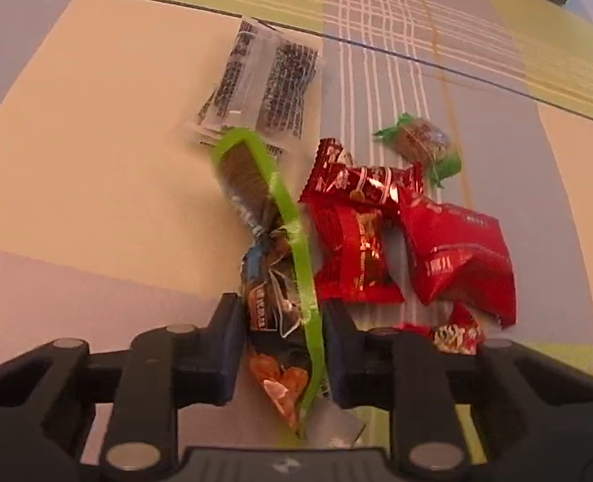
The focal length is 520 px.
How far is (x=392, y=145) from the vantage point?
242 millimetres

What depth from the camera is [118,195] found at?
19.2 centimetres

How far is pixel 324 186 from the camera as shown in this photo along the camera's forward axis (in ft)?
0.671

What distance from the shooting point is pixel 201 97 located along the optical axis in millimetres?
232

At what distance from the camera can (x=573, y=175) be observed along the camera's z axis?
0.275 metres

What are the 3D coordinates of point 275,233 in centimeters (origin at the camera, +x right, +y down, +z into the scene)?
(-0.6, -0.2, 14.9)

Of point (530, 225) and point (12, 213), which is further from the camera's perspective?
point (530, 225)

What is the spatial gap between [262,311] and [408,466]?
0.275ft

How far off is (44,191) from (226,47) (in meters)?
0.125

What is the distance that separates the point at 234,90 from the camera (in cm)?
21.1

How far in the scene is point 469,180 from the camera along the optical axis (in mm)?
248

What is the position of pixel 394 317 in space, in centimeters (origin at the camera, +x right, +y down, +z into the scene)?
(3.7, 2.9, 19.4)

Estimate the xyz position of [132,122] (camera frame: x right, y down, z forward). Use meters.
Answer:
(-0.071, -0.051, 0.214)

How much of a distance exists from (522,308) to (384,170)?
8.7 cm

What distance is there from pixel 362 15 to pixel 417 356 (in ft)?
0.876

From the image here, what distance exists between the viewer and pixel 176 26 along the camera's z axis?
0.256 meters

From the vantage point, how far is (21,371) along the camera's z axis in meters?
0.083

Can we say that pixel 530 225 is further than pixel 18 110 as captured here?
Yes

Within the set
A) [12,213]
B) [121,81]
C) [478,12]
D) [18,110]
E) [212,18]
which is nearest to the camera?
[12,213]

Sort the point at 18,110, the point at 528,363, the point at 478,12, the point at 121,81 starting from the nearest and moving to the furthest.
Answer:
the point at 528,363
the point at 18,110
the point at 121,81
the point at 478,12

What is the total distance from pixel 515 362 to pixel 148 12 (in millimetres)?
254

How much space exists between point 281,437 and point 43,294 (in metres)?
0.093

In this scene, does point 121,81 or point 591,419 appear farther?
point 121,81
